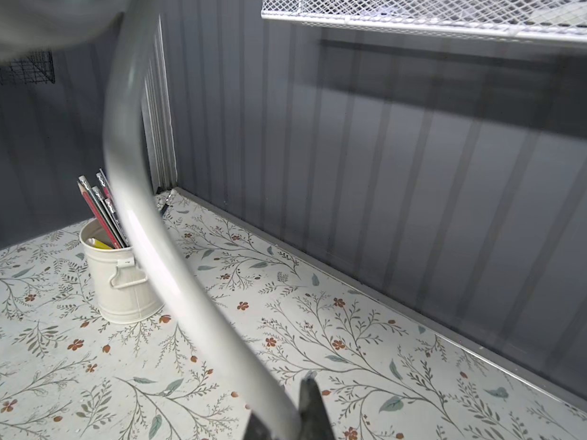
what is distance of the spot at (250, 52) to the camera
55 centimetres.
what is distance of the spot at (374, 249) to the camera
53 centimetres.
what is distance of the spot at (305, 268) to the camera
55 centimetres.
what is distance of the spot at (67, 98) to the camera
61 centimetres.
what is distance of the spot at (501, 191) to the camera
38 centimetres.
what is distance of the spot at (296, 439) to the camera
7 centimetres.
